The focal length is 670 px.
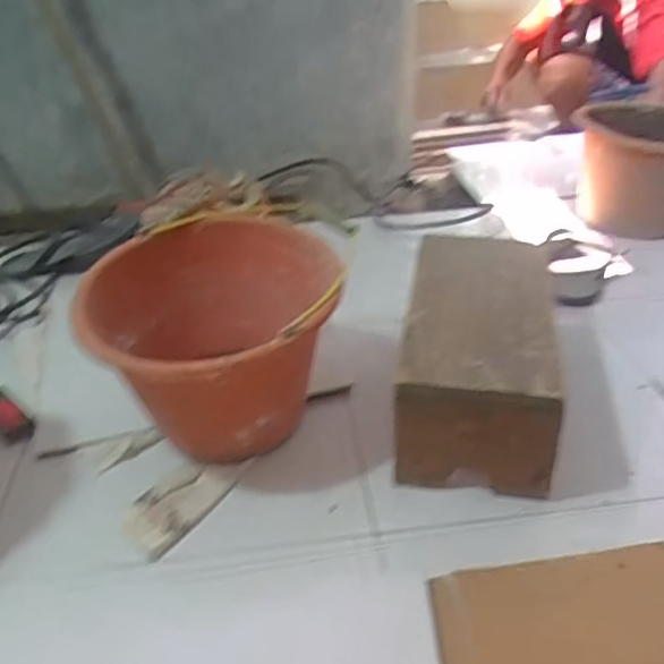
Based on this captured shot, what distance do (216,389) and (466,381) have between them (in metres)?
0.245

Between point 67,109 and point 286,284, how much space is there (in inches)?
34.55

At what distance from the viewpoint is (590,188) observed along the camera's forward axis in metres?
1.288

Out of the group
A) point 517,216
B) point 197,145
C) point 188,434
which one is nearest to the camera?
point 188,434

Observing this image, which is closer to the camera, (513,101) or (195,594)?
(195,594)

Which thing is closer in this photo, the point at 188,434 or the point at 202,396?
the point at 202,396

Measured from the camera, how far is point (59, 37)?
126.3 centimetres

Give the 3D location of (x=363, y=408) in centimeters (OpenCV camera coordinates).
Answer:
(4.1, 10.0, 87.5)

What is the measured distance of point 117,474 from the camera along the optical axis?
0.760m

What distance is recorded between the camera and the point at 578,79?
191.9 cm

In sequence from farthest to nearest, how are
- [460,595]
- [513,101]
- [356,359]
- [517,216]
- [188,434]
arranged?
[513,101]
[517,216]
[356,359]
[188,434]
[460,595]

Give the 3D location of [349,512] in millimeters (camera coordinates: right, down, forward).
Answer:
(19, 190, 708)

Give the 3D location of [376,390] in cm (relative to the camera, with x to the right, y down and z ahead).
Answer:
(5.8, 7.5, 86.5)

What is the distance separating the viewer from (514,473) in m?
0.711

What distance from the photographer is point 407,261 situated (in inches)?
48.11

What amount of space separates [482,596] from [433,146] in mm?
1794

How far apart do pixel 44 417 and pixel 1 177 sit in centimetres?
78.6

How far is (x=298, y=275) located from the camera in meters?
0.827

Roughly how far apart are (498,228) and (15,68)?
1.033m

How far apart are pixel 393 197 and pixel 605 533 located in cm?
99.8

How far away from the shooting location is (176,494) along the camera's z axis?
0.721 m

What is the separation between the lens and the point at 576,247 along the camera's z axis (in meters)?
1.190

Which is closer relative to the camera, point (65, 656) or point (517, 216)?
point (65, 656)
